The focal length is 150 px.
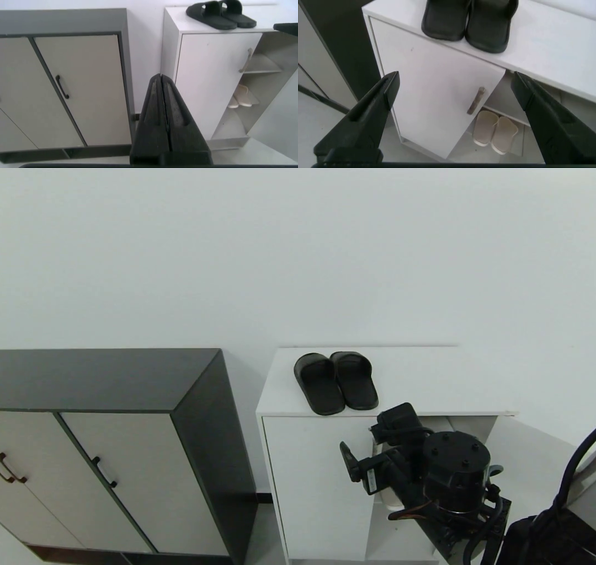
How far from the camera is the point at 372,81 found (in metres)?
0.73
